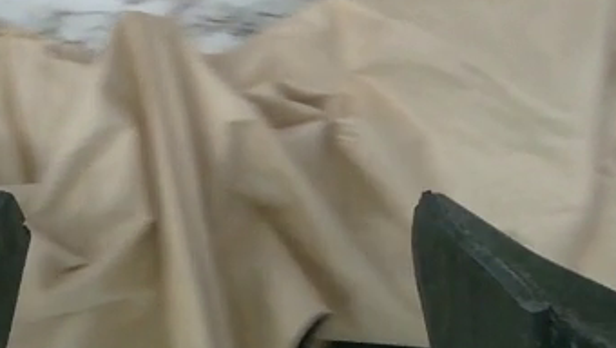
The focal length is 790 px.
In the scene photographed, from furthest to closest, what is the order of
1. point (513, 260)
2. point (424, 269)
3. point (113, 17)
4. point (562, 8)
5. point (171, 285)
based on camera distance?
point (113, 17), point (562, 8), point (171, 285), point (424, 269), point (513, 260)

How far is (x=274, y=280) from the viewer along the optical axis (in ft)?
0.81

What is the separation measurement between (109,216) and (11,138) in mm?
50

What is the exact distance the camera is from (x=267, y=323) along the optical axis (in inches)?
9.52

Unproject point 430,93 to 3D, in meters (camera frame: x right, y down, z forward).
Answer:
(0.040, -0.027, 0.262)

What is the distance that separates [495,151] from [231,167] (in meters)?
0.09

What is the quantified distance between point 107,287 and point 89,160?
3.8cm

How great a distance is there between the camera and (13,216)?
0.14 m

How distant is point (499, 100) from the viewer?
0.26 m

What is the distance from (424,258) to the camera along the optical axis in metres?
0.14

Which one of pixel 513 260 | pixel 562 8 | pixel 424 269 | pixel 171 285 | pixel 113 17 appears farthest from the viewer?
pixel 113 17

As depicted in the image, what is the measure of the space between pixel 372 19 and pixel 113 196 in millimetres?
107

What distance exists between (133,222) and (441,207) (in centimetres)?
12.6

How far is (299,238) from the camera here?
253 mm

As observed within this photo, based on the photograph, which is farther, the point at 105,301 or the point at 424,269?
the point at 105,301

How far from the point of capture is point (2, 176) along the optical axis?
0.25 metres

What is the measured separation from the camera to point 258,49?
29.3cm

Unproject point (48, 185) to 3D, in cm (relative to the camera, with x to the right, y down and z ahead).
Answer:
(-8.0, 0.4, 23.7)

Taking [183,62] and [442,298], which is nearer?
[442,298]

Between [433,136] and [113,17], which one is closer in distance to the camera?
[433,136]

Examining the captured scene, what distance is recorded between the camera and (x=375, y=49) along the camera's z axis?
26.8cm

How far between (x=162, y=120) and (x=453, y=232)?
13.2 centimetres

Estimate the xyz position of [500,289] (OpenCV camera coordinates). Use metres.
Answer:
(0.023, 0.014, 0.099)
